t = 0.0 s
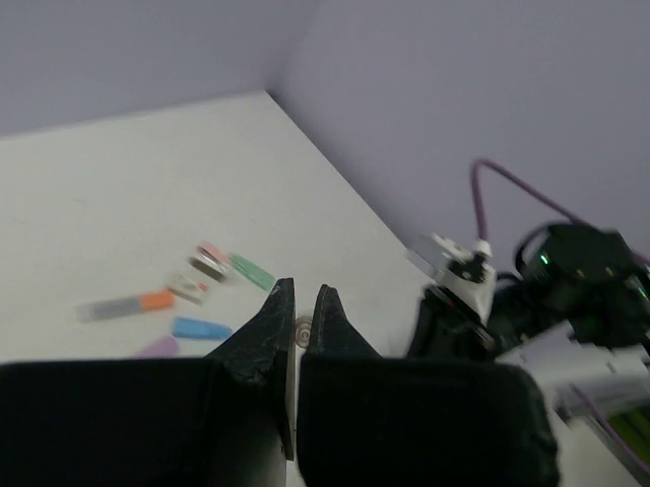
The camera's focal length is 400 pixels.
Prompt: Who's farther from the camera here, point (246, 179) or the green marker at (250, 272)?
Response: Point (246, 179).

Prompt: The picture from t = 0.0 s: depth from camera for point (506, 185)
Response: 76.4 centimetres.

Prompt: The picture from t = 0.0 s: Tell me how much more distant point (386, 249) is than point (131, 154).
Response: 19.2 centimetres.

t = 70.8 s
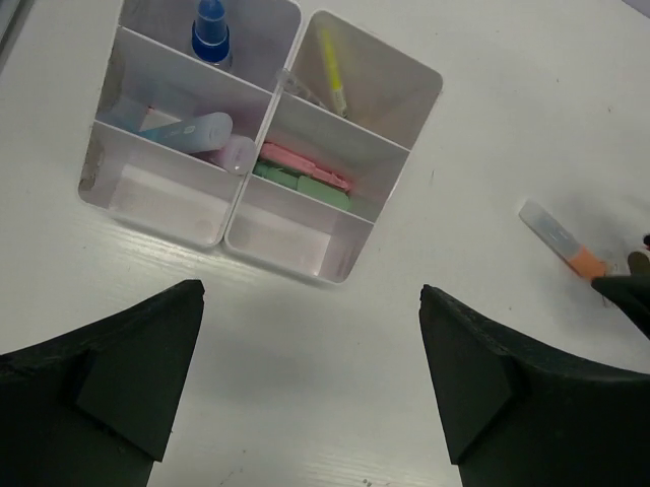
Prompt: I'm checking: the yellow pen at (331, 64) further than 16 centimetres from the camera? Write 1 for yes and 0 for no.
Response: 1

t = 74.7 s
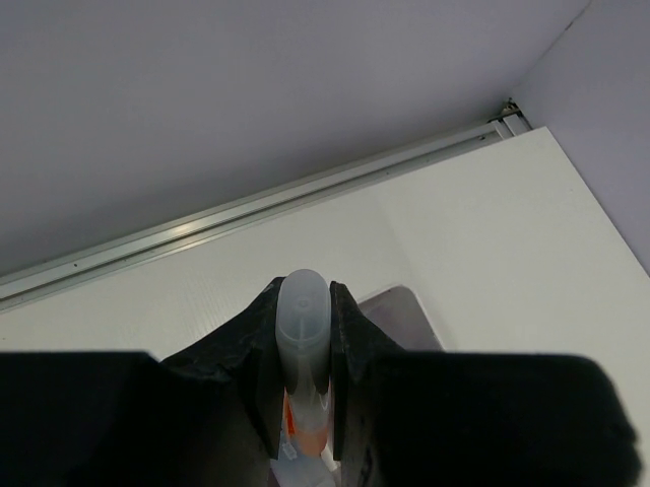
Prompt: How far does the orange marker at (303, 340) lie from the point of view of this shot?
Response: 10.7 centimetres.

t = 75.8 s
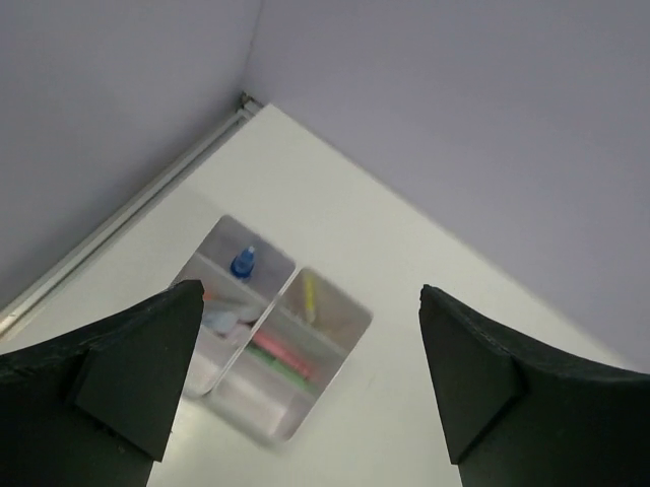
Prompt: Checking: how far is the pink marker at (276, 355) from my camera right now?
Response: 46.8 centimetres.

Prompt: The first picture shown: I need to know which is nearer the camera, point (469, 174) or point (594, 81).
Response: Point (594, 81).

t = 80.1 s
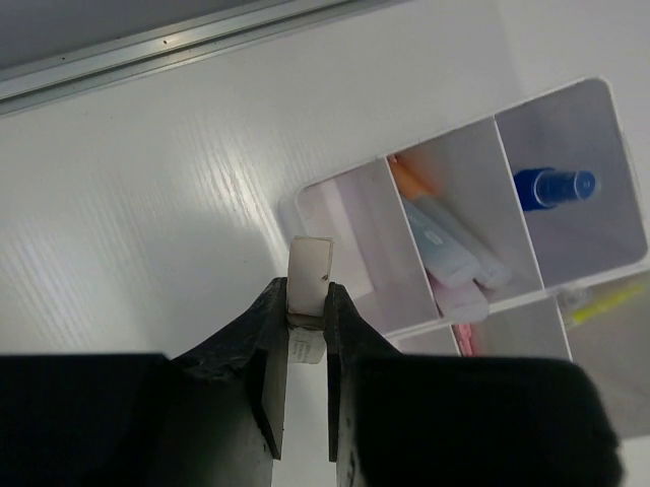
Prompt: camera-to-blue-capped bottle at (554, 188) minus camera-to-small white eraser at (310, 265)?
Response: 6.0 centimetres.

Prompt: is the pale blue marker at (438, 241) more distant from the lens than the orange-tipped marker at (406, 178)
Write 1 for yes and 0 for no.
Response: 0

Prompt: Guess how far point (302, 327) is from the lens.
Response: 13.2 centimetres.

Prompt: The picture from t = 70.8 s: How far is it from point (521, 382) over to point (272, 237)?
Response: 28.9 centimetres.

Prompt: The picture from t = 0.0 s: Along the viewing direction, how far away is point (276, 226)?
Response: 74.8 centimetres.

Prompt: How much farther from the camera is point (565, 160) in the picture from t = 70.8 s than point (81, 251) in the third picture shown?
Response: 13.3 centimetres.

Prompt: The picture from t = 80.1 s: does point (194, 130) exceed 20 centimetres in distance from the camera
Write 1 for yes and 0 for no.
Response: 1

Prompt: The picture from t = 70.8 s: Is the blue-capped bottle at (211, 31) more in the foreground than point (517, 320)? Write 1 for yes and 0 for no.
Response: 1

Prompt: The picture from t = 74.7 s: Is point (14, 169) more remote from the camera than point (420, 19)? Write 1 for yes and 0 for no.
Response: 0

